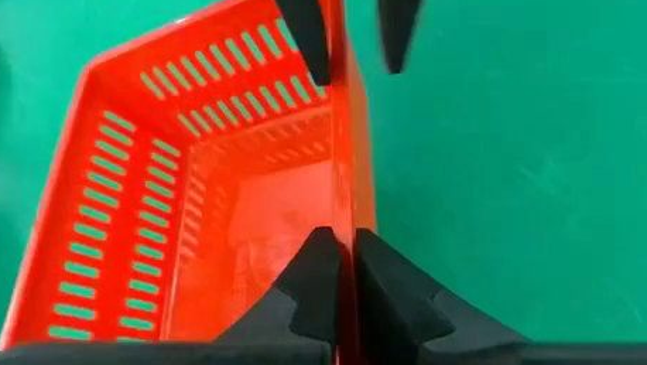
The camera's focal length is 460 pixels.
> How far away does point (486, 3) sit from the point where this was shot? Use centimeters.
Point (486, 3) sits about 22.7 centimeters away.
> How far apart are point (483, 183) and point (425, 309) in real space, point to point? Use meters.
Roughly 0.153 meters in a straight line.
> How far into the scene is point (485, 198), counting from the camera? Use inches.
Around 8.2 inches.
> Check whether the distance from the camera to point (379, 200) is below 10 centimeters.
no
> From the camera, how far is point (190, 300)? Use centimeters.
Its depth is about 17.5 centimeters.
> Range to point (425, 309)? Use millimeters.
68 millimeters, roughly.
